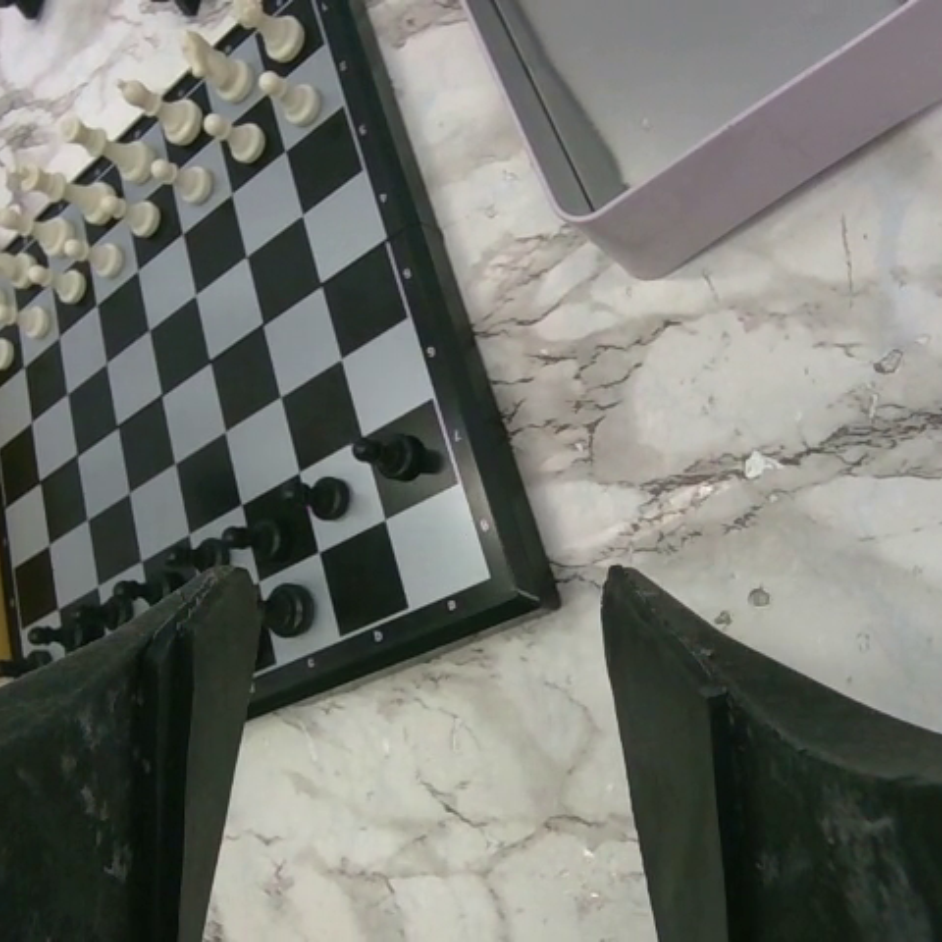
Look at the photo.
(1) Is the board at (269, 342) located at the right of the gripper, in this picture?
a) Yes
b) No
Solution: b
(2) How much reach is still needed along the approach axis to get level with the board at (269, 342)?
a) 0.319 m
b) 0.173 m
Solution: b
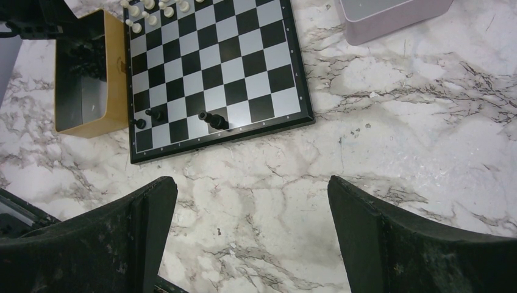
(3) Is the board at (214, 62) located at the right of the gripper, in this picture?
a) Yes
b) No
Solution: b
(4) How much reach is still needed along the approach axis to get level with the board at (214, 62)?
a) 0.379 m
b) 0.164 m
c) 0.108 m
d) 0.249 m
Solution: d
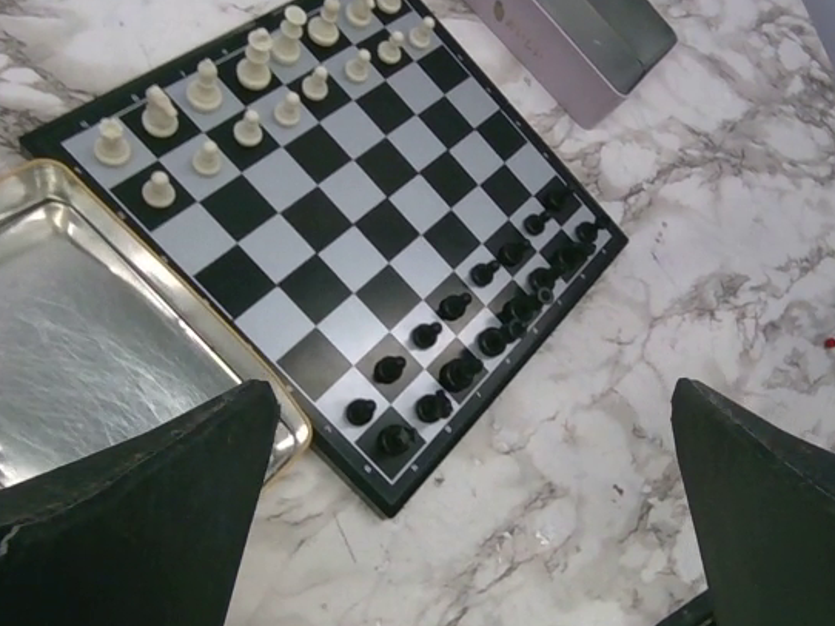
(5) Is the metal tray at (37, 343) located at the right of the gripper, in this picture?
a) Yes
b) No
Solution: b
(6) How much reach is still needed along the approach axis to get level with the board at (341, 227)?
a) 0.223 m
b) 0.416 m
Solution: a
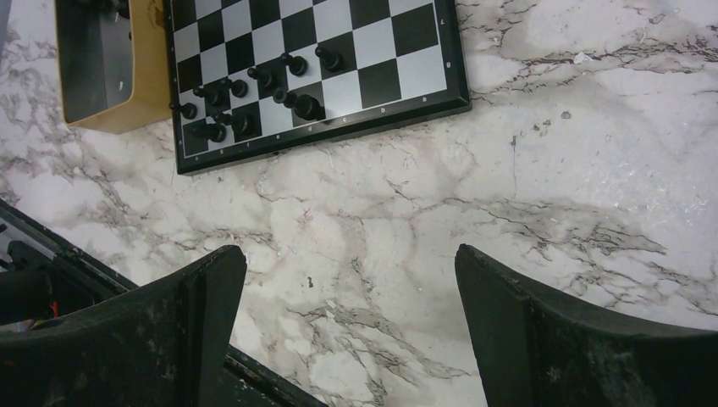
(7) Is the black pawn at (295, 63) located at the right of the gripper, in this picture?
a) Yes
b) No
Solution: b
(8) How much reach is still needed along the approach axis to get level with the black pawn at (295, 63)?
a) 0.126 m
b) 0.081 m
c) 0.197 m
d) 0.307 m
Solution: c
